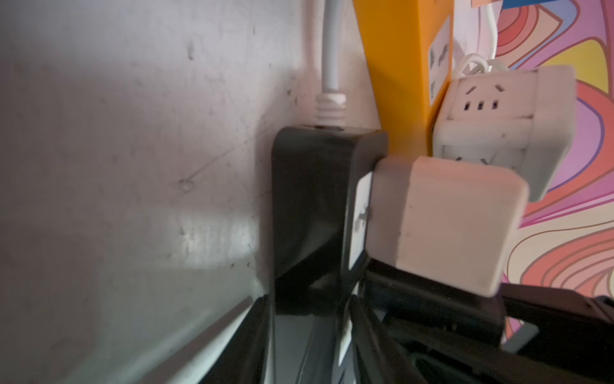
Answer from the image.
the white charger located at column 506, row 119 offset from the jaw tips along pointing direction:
0.052 meters
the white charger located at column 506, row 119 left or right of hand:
right
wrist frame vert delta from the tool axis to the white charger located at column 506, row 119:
up 0.068 meters
